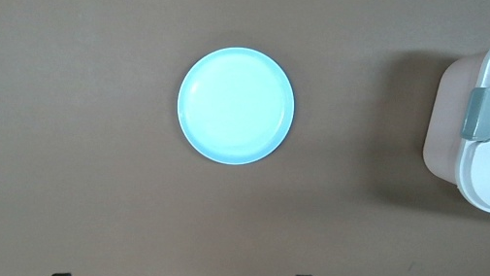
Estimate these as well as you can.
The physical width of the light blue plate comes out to 18.5 cm.
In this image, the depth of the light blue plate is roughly 61.0 cm.
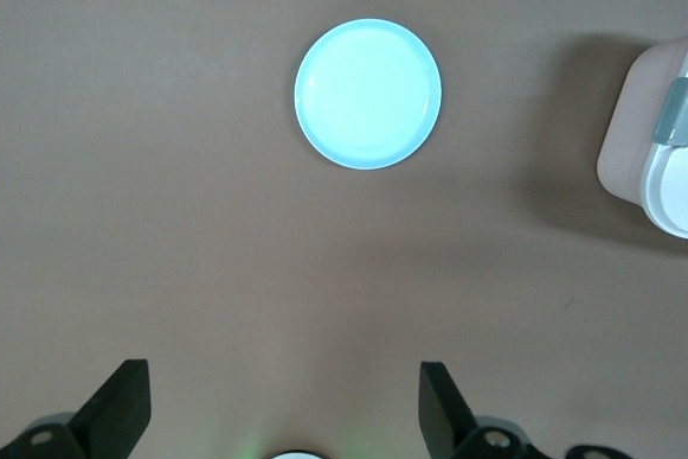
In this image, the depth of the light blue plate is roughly 58.8 cm.
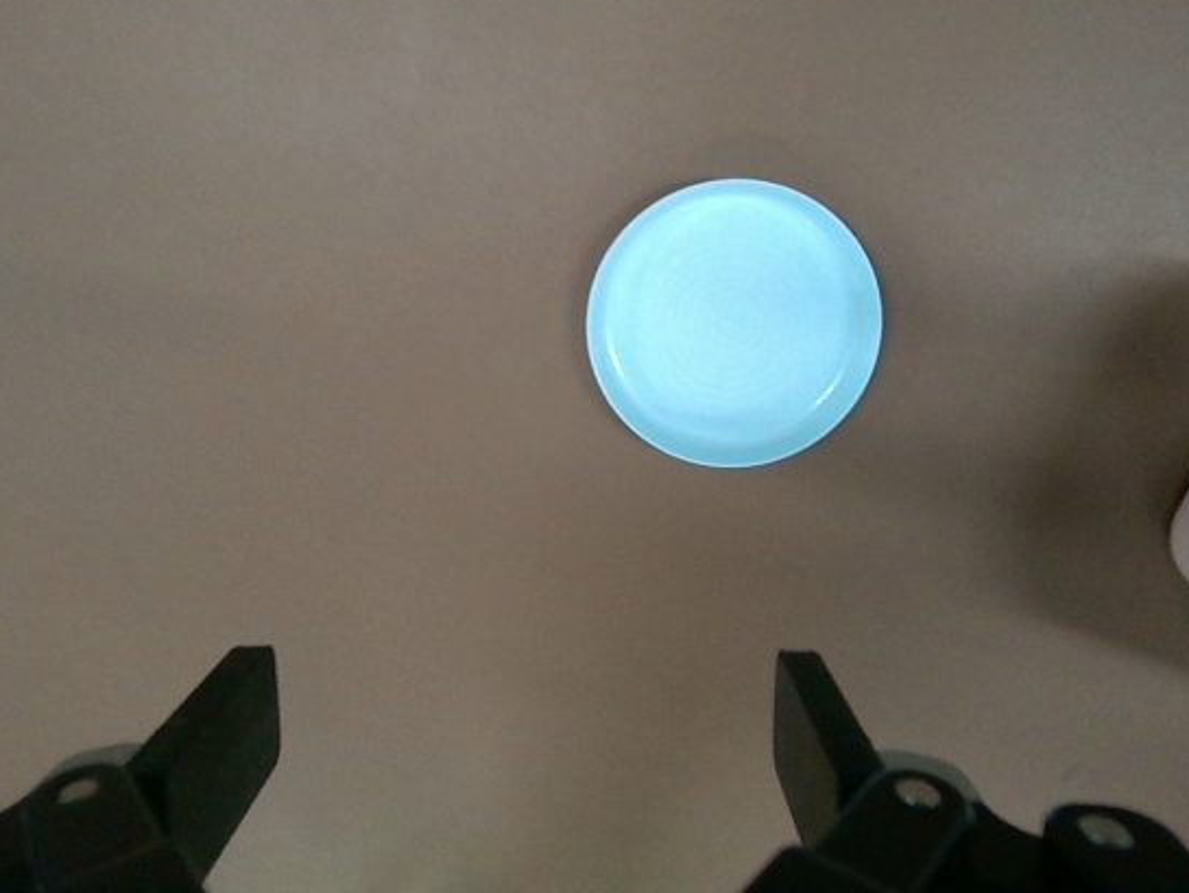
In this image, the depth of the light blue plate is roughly 54.9 cm.
